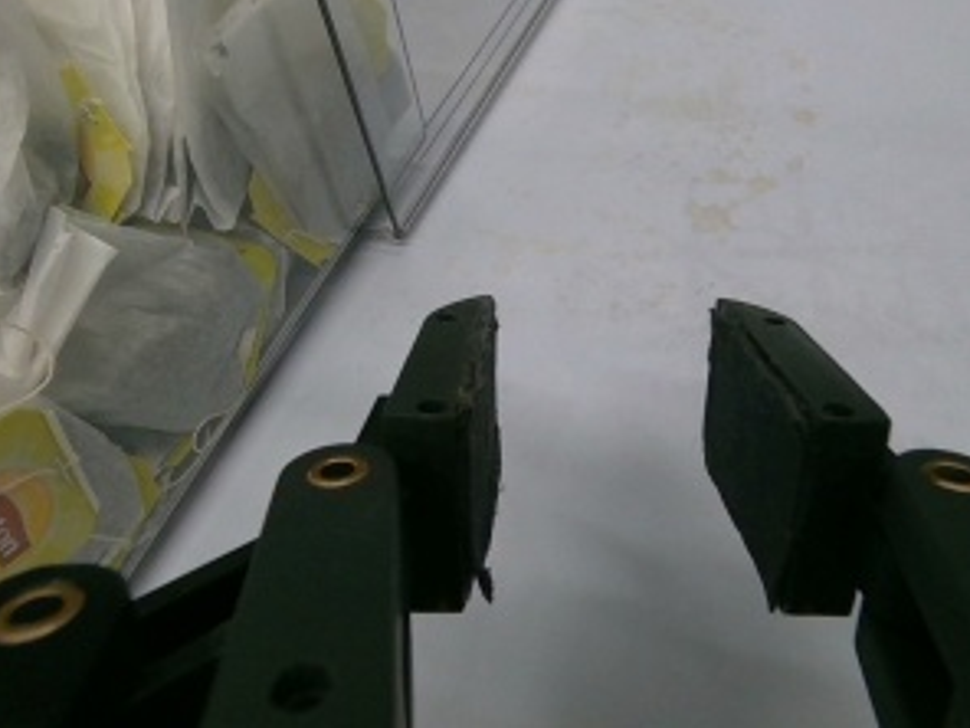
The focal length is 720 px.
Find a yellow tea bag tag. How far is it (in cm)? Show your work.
Position in the image: (106, 145)
Opposite edges: (93, 92), (114, 222)
Span in pixels = √((114 − 93)² + (222 − 92)²) = 132 px
Actual span ≈ 2.2 cm
Distance = focal length × actual span ÷ span in pixels = 720 × 2.2 ÷ 132 = 12.0 cm
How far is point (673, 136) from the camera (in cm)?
19.8
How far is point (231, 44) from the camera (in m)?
0.125
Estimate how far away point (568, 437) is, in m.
0.142
